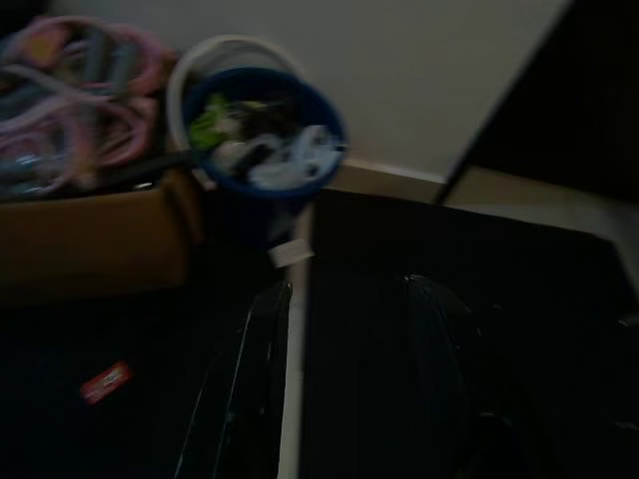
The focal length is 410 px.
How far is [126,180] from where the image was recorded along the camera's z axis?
2.073ft

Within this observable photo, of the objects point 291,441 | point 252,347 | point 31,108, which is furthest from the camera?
point 291,441

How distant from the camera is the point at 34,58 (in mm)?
590

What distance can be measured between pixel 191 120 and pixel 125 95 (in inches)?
4.47

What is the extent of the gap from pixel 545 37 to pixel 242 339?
0.91 metres

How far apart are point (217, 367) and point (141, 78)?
721mm

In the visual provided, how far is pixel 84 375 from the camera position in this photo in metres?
0.74

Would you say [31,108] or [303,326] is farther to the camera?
[303,326]

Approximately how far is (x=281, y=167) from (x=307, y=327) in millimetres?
351

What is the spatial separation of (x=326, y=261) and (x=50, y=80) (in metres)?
0.63

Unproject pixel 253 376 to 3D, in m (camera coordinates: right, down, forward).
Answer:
(-0.012, 0.025, 0.071)

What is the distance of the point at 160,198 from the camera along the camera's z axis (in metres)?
0.63

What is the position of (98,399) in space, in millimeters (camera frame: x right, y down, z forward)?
(-396, 295, 719)

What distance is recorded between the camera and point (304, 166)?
2.499 ft

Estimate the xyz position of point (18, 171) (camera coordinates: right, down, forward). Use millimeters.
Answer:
(-435, -92, 581)

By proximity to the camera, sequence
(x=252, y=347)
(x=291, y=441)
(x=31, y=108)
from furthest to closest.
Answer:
(x=291, y=441), (x=31, y=108), (x=252, y=347)

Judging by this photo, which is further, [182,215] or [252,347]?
[182,215]

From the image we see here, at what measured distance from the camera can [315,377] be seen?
81.9 centimetres

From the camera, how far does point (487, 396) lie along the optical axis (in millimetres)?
67

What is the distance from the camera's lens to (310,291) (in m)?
0.92

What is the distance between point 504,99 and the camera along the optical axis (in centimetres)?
88.5

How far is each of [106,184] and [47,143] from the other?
0.10m
